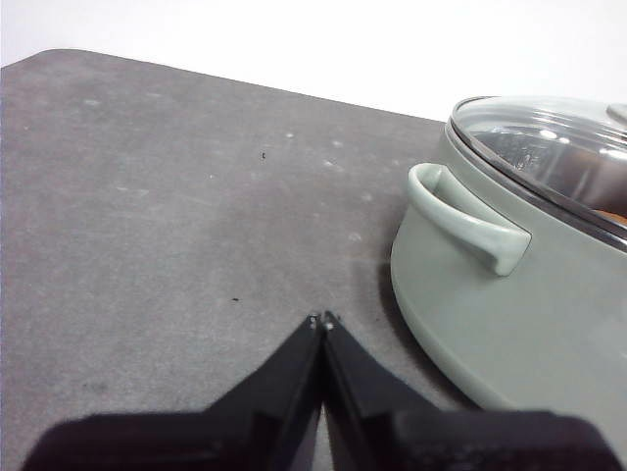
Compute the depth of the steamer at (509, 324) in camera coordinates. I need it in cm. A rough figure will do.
24 cm
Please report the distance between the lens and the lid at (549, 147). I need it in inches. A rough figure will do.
13 in
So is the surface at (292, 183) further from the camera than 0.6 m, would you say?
nope
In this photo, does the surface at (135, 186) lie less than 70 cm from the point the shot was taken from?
yep
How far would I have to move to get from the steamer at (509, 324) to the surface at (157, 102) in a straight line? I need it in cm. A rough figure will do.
52 cm
